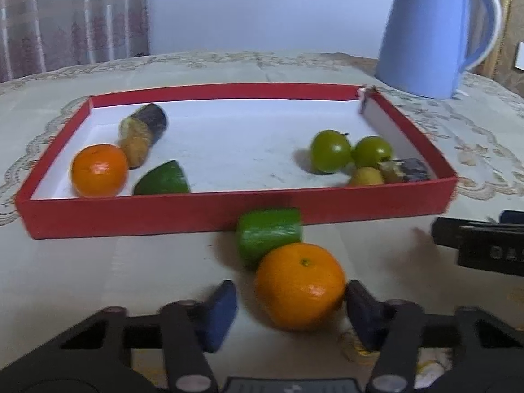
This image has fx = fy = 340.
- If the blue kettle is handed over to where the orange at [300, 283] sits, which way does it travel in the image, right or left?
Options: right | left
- left
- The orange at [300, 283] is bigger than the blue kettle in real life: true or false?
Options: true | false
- false
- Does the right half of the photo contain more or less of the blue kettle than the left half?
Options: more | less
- more
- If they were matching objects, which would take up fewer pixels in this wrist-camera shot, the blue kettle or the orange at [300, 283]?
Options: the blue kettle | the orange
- the blue kettle
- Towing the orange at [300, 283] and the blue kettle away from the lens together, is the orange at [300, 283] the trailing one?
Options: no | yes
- yes
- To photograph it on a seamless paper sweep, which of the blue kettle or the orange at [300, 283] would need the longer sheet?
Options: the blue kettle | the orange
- the blue kettle
